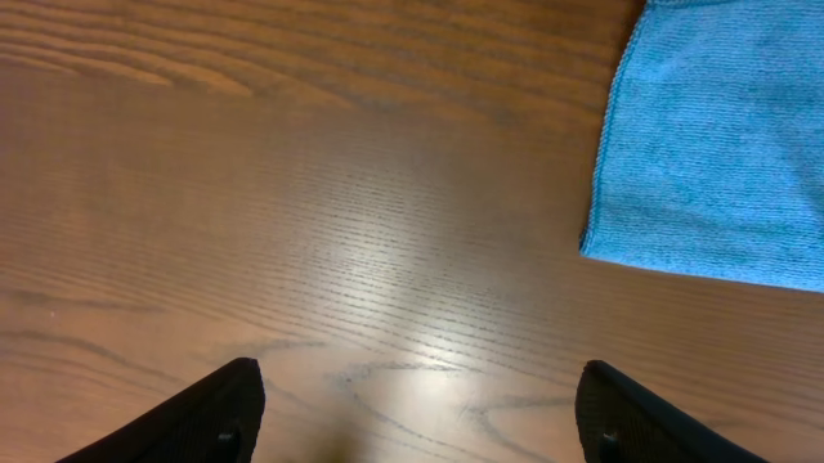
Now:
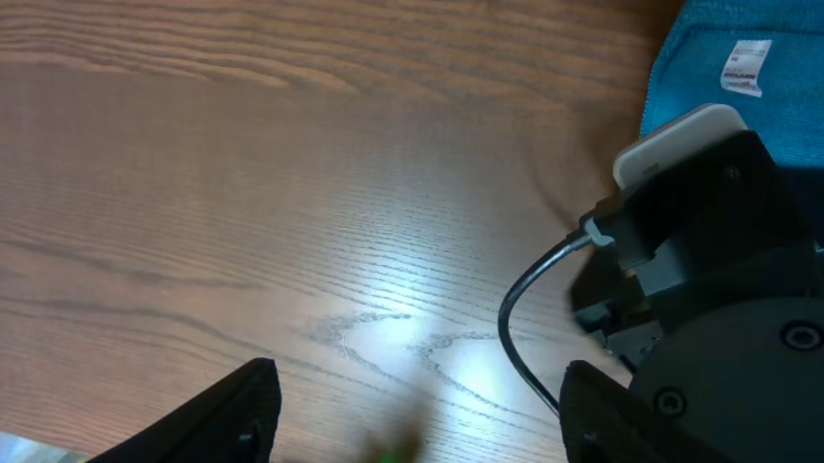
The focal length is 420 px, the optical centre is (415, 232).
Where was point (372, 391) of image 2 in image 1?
[289, 420]
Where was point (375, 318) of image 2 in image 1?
[287, 345]
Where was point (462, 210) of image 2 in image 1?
[375, 231]
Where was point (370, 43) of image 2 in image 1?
[261, 36]
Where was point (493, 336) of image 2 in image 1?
[414, 366]
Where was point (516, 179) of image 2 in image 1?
[434, 199]
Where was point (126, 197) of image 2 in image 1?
out of view
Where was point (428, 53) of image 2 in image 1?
[328, 51]
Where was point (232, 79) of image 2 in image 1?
[105, 74]
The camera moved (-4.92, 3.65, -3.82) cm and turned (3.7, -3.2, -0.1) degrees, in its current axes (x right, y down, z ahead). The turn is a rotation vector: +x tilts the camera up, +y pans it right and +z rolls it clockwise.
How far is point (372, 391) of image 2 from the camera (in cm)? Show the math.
Match in image 1: (289, 420)
Lens distortion: small
Without the rotation = (289, 420) rotated by (-3.7, 3.2, 0.1) degrees = (310, 450)
Parallax in x = 310 - 372 = -62 px
Pixels from centre = 310 - 415 = -105 px
Depth = (focal length * move right - pixels from centre * move ahead) / parallax = (420 * (-4.92) - (-105) * (-3.82)) / (-62) = (-2066.4 - 401.1) / (-62) = -2467.5 / (-62) = 39.8 cm
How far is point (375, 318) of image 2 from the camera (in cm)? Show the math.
Match in image 1: (287, 345)
Lens distortion: small
Without the rotation = (287, 345) rotated by (-3.7, 3.2, 0.1) degrees = (310, 372)
Parallax in x = 310 - 375 = -65 px
Pixels from centre = 310 - 415 = -105 px
Depth = (focal length * move right - pixels from centre * move ahead) / parallax = (420 * (-4.92) - (-105) * (-3.82)) / (-65) = (-2066.4 - 401.1) / (-65) = -2467.5 / (-65) = 38.0 cm
